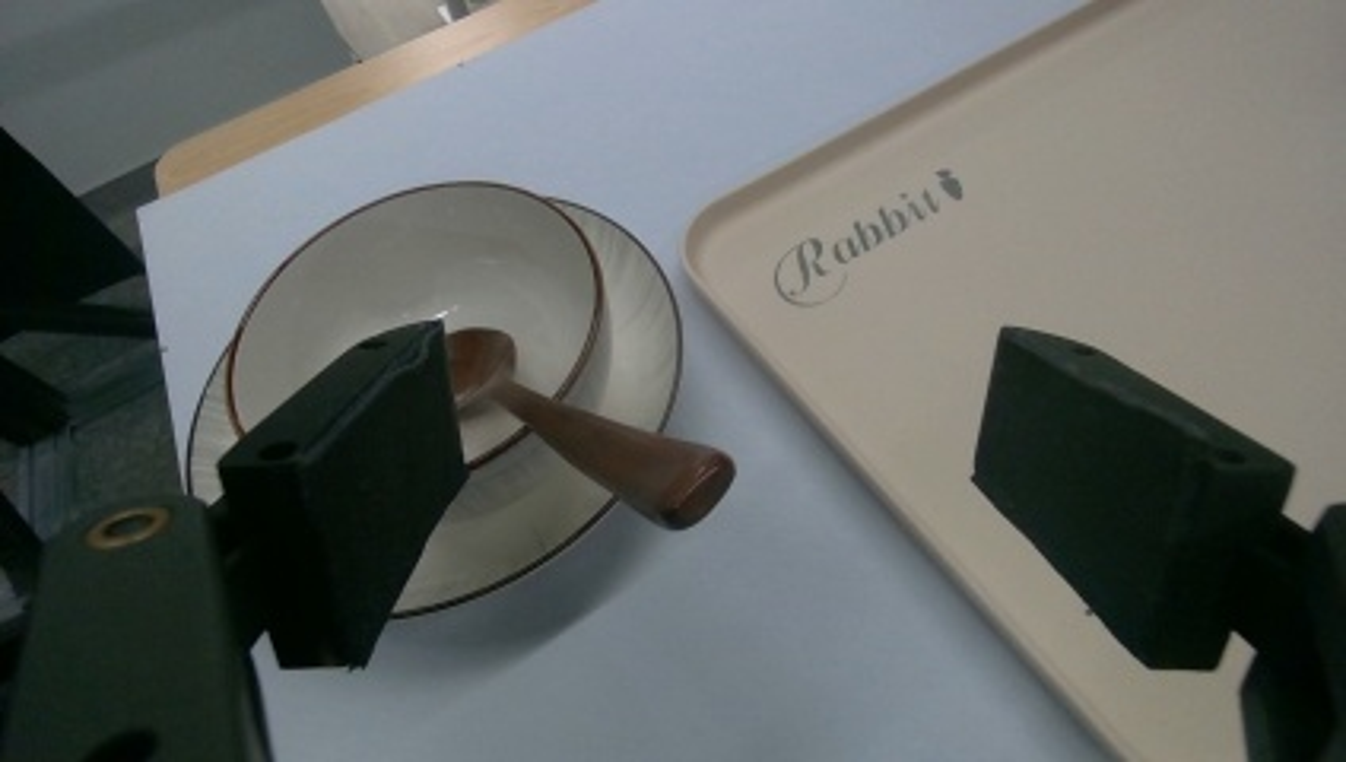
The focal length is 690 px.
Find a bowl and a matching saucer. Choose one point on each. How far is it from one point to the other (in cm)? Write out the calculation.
Bowl: pixel (461, 252), depth ≈ 24.3 cm
Matching saucer: pixel (525, 506), depth ≈ 20.6 cm
Gap in the image plane ≈ 8.8 cm
Depth gap = 24.3 - 20.6 = 3.7 cm
Total distance = √(gap in the image plane² + depth gap²) = √(8.8² + 3.7²) = 9.5 cm
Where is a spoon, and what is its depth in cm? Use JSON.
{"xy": [671, 474], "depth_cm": 11.3}
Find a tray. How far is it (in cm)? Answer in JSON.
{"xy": [1090, 198], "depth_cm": 28.7}
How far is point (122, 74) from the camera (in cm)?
137.8
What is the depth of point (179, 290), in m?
0.34
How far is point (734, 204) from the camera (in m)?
0.30
